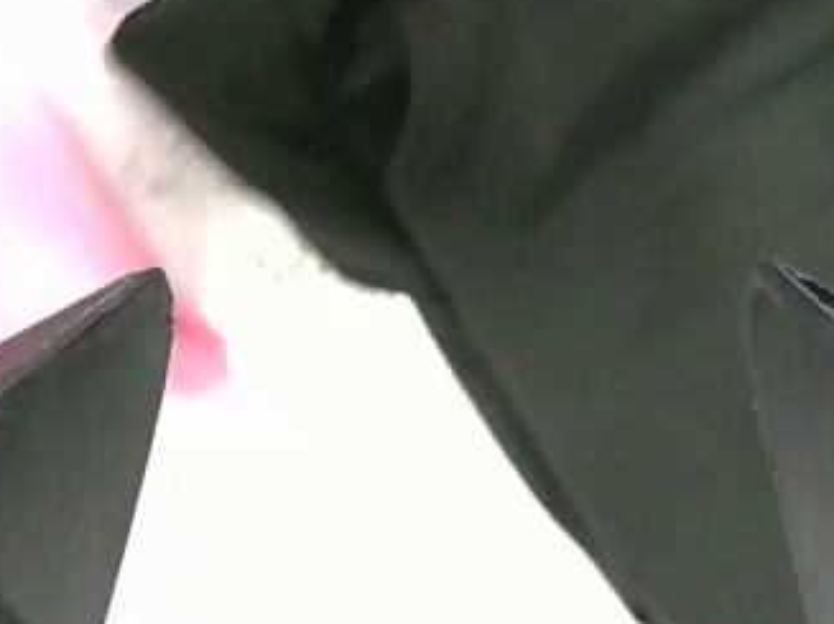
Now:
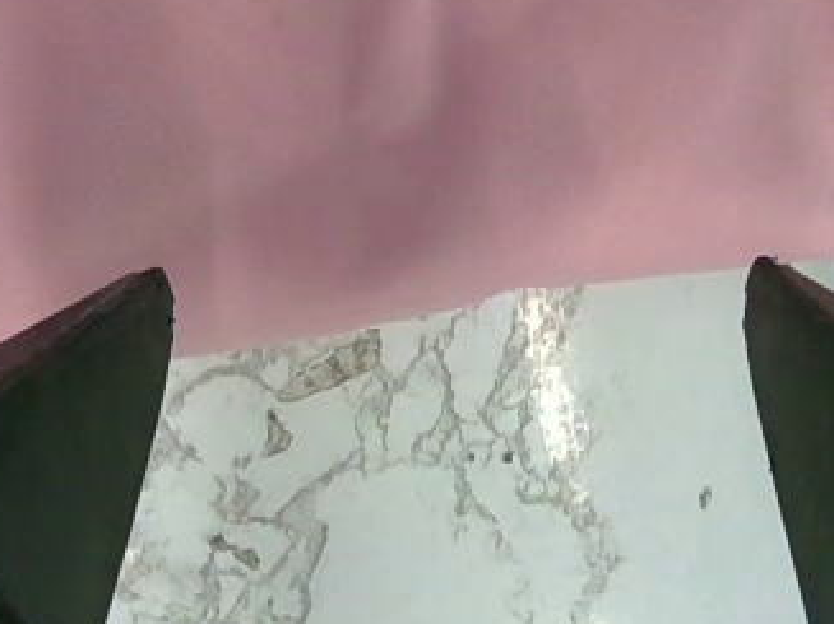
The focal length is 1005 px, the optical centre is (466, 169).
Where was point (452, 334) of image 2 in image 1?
out of view
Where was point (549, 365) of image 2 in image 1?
out of view
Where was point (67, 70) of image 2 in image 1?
out of view
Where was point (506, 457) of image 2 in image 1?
out of view
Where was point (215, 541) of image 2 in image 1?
out of view
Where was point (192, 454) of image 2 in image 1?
out of view
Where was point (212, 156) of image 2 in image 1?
out of view
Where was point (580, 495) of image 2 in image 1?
out of view
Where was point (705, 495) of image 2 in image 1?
out of view
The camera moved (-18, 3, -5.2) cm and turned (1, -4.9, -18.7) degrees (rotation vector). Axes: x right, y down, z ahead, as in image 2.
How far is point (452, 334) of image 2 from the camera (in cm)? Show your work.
Match in image 1: out of view, so can't triangulate
Depth ≈ 23.5 cm
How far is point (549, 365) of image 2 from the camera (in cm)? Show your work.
Match in image 1: out of view, so can't triangulate
Depth ≈ 24.3 cm
